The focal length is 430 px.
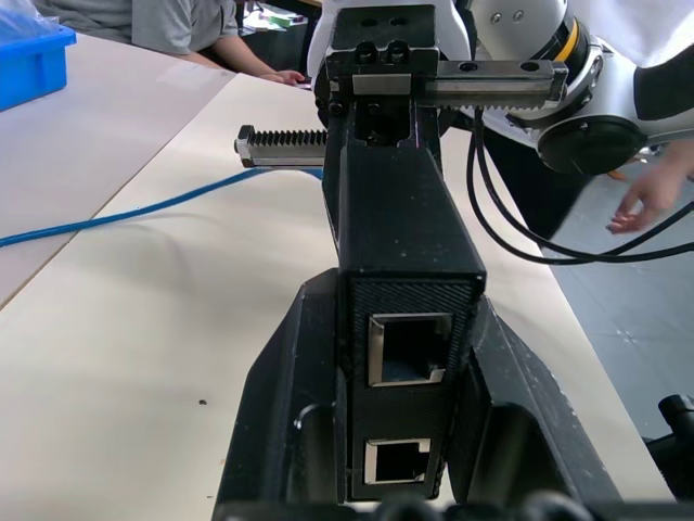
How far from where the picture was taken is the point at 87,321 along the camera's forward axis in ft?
0.784

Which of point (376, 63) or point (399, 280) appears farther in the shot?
point (376, 63)

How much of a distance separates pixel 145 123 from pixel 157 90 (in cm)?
10.7

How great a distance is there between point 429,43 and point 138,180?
31.2 centimetres

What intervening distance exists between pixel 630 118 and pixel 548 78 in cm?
18.8

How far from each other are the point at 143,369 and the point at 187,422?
41 millimetres

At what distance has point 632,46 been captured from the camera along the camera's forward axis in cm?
67.4

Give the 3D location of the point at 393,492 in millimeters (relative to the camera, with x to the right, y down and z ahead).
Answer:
(8, 43, 79)

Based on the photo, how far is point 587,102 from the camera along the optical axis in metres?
0.262

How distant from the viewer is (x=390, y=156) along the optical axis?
0.086m

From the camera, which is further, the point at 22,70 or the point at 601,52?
the point at 22,70

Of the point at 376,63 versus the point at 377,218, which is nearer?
the point at 377,218

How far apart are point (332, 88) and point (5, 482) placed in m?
0.200

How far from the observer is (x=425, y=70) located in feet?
0.404

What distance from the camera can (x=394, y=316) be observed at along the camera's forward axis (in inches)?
2.48

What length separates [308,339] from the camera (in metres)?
0.069

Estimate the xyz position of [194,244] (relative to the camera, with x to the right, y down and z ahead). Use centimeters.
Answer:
(-11.1, -1.3, 31.0)

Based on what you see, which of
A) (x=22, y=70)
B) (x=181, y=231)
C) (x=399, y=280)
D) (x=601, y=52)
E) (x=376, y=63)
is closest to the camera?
(x=399, y=280)

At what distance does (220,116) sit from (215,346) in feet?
1.152

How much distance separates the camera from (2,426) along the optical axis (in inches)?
7.36

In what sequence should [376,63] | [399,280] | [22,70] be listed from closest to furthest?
[399,280] → [376,63] → [22,70]

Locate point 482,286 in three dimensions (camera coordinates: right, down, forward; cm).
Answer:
(1.9, 0.3, 6.2)

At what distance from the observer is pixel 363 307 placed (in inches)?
2.46
